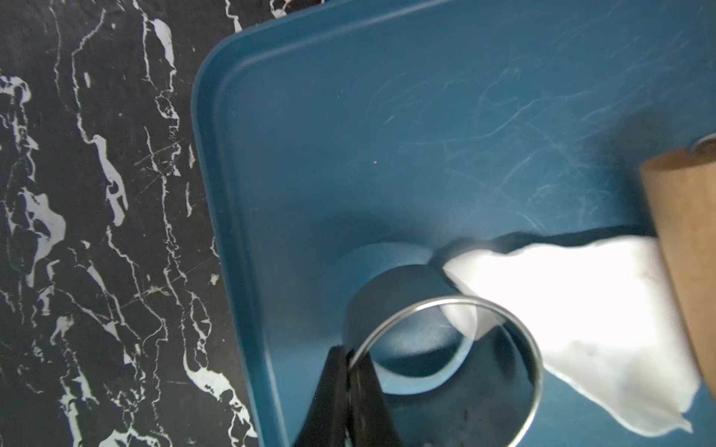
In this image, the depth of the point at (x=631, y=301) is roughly 11.6 centimetres.
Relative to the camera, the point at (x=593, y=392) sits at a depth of 12.1 centimetres.
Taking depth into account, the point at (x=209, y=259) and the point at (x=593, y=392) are 21.0 centimetres apart.
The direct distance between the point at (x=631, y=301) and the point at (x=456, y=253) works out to 7.9 centimetres.
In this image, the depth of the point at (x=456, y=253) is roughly 13.0 centimetres.
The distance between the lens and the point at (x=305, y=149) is 13.6 centimetres.
